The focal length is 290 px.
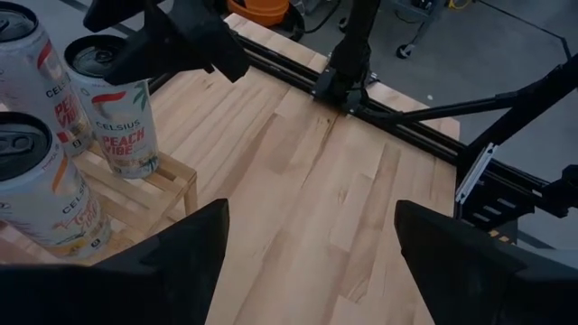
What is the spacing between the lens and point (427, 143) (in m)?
0.760

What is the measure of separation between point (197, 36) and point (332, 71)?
0.647 m

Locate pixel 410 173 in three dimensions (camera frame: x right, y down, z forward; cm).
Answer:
(28.8, 2.0, 70.3)

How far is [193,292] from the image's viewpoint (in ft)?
0.249

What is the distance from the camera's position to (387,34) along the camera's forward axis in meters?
2.753

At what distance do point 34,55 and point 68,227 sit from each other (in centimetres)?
14.6

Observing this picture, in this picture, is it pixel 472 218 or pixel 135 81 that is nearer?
pixel 135 81

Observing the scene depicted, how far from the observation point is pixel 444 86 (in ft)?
8.210

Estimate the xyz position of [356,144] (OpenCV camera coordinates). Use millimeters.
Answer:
(159, -50, 713)

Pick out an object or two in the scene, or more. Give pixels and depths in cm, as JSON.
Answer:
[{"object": "Peach Vibe can", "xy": [116, 118], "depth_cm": 25.6}]

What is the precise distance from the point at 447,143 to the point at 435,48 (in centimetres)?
253.1

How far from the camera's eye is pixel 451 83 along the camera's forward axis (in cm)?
254.5

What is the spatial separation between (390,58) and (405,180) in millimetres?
2170

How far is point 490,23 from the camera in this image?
3.518 m

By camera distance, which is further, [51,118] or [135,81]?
[51,118]

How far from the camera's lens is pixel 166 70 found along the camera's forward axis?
22.3 cm

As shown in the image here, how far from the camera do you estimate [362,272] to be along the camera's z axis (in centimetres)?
53.6

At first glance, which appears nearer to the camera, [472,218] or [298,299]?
[298,299]
